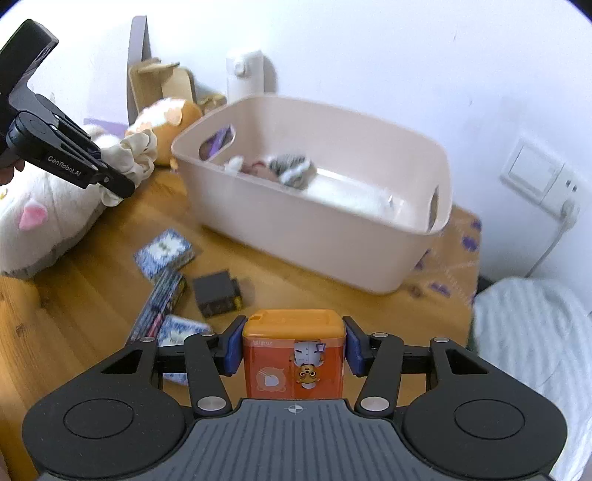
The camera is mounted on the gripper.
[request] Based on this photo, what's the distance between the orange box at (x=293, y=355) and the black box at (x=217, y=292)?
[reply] ~0.170 meters
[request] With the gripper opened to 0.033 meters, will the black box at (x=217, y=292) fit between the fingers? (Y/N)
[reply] N
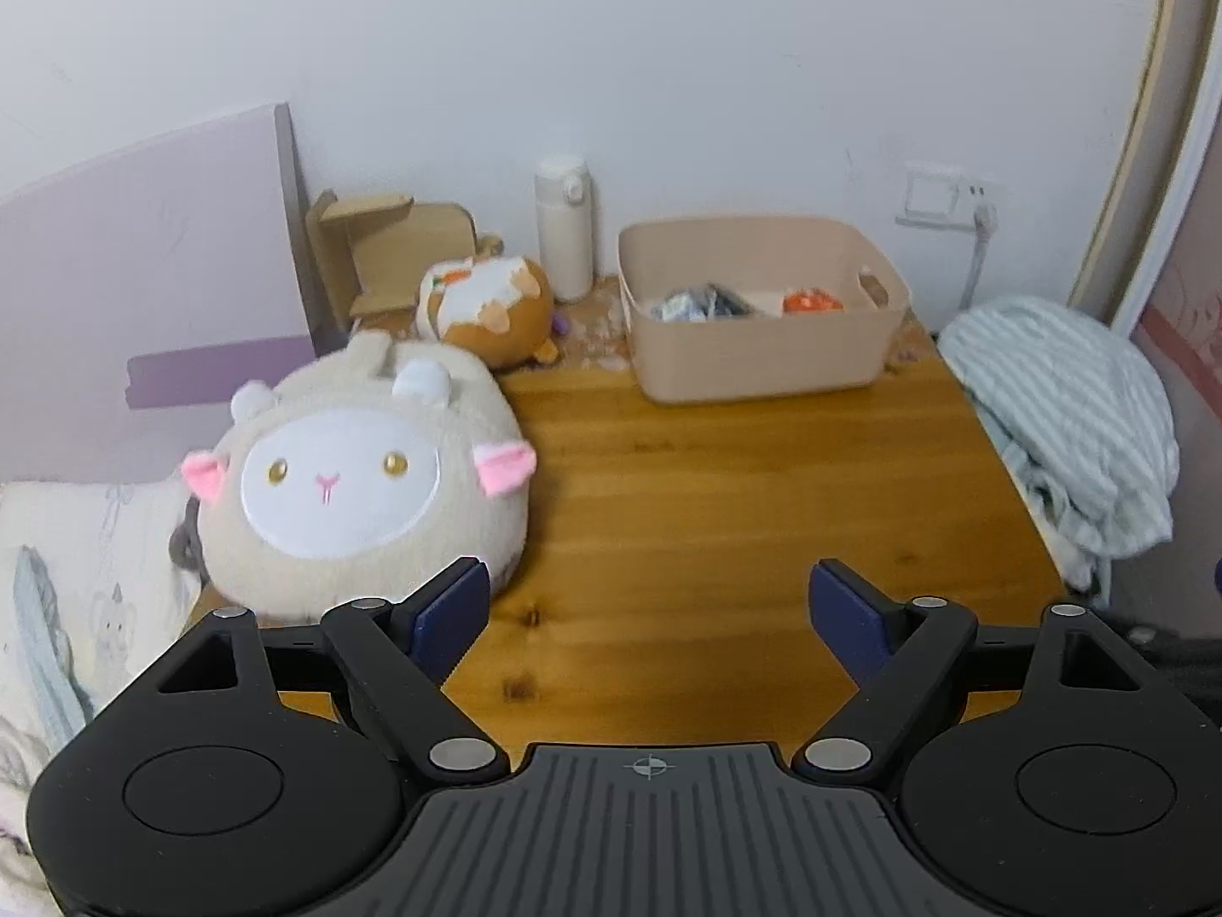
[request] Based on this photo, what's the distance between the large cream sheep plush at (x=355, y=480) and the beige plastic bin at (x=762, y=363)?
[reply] ~0.411 meters
